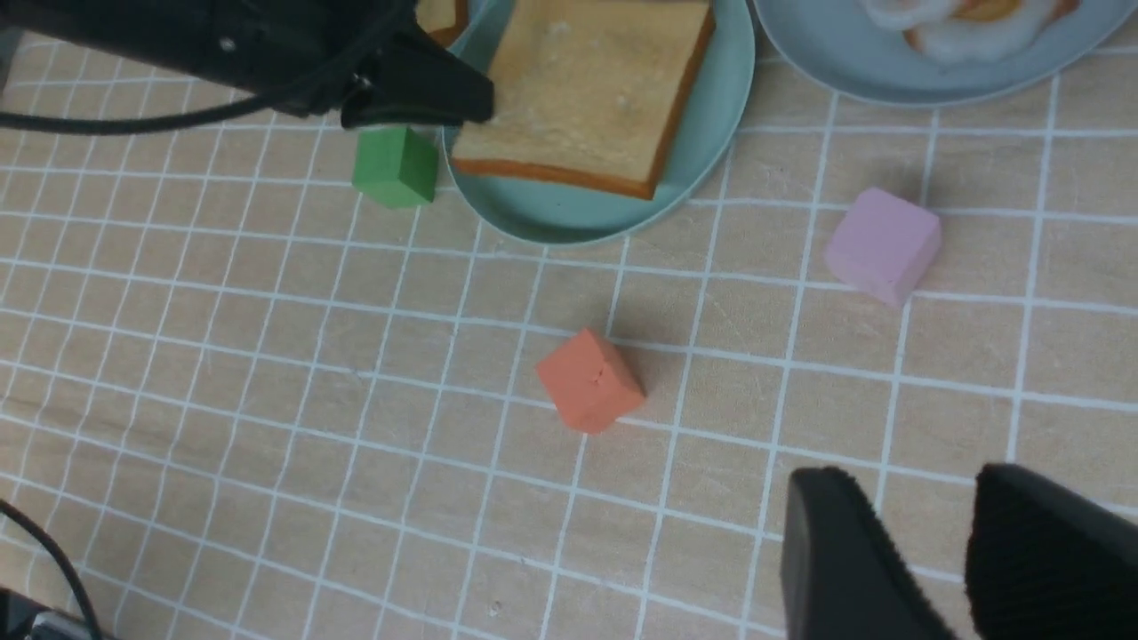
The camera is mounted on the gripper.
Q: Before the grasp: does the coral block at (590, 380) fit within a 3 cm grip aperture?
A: no
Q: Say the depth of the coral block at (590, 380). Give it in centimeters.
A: Close to 38.5 cm.
